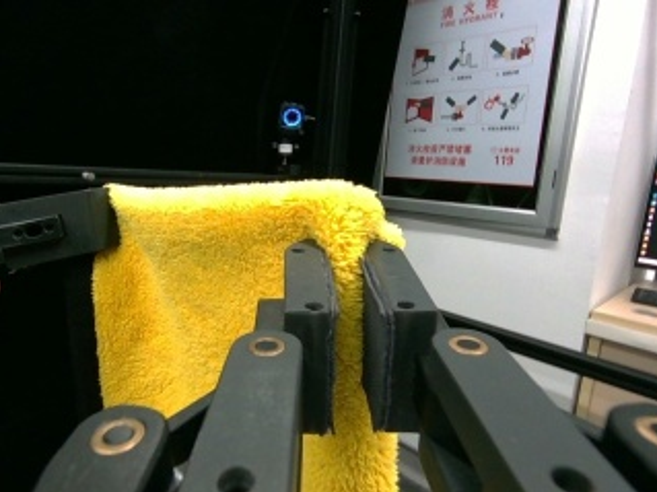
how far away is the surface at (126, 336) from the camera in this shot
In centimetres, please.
It's roughly 17 cm from the lens.
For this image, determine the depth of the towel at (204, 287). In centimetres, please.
Somewhere near 13 cm.
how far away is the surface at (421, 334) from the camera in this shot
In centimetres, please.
The surface at (421, 334) sits about 7 cm away.
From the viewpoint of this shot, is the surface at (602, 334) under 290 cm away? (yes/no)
Yes
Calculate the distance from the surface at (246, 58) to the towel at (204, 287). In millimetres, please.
Estimated: 1262 mm.
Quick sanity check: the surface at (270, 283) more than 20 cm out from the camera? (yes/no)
No
